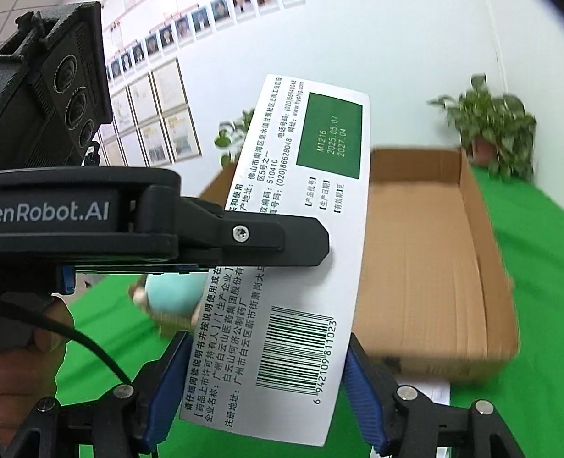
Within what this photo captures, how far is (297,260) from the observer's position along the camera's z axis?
0.10 m

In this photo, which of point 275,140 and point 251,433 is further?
point 275,140

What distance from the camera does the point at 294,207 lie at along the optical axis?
0.395 feet

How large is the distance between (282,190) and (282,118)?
4.3 centimetres

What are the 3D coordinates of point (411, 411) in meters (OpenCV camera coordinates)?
(0.039, 0.050, 0.062)

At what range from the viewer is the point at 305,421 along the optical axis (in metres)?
0.09

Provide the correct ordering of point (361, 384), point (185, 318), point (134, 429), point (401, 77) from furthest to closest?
point (401, 77) → point (185, 318) → point (361, 384) → point (134, 429)

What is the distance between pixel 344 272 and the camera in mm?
112

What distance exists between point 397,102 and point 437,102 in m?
0.21

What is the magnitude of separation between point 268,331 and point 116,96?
2648 mm

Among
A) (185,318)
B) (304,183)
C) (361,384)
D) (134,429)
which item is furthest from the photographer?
(185,318)

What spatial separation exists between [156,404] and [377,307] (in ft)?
0.89

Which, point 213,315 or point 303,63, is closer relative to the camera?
point 213,315

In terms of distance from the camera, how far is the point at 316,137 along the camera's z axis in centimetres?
13.5

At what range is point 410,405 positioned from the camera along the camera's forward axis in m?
0.06

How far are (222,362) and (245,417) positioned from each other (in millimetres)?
24

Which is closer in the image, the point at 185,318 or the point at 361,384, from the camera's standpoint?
the point at 361,384

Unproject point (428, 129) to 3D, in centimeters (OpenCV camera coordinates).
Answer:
(75.0, -52.2, 124.8)

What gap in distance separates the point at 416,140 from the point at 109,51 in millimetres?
2447

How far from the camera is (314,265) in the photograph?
105 mm

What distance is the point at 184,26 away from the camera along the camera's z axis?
1502 millimetres

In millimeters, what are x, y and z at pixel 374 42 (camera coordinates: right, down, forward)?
(489, -959, 1160)

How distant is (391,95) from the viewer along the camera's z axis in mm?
1258
